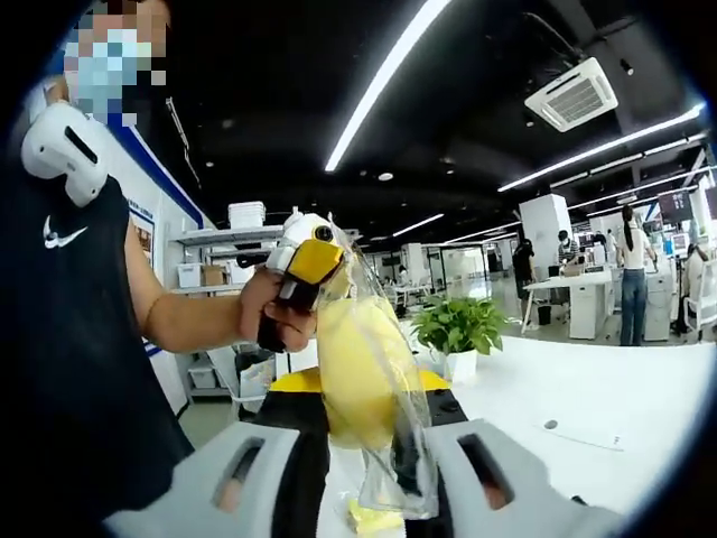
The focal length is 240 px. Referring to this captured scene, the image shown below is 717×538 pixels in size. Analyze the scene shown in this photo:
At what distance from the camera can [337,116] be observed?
6.795 ft

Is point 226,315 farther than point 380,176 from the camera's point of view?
No

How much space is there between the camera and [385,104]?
1.928 m

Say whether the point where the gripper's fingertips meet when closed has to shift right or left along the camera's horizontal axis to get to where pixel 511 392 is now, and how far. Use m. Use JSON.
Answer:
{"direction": "right", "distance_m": 0.479}

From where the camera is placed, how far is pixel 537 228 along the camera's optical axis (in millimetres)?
4235

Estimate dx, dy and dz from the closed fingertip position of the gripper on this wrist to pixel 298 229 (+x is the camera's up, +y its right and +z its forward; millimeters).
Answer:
(95, -81, 129)

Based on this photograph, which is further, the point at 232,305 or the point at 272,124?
the point at 272,124

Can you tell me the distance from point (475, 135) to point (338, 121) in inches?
64.96

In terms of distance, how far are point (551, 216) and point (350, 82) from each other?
4872 mm

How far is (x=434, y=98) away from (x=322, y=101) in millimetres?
1077

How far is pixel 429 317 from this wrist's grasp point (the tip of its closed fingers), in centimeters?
73.7

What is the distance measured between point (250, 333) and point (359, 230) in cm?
576.0

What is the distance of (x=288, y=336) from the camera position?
22.9cm

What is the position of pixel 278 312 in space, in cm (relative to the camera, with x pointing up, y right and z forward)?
(-4.9, -8.4, 22.8)

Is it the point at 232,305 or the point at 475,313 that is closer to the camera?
the point at 232,305

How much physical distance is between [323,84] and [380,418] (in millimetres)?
2255

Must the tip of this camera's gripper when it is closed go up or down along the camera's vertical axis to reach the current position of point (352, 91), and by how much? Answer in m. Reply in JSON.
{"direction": "up", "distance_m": 1.629}

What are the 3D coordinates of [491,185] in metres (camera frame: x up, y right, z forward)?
(1.497, 2.475, 3.801)

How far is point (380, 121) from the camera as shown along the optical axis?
2199 millimetres

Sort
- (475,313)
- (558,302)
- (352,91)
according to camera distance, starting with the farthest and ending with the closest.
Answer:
(558,302), (352,91), (475,313)

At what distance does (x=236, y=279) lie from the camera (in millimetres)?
2110

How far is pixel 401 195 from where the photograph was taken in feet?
14.028

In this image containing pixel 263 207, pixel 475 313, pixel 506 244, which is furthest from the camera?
pixel 506 244

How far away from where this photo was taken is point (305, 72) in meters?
1.427

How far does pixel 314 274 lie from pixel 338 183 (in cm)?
372.9

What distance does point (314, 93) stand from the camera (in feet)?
5.602

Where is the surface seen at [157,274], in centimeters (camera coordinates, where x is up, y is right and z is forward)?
(-9.2, -197.1, 166.1)
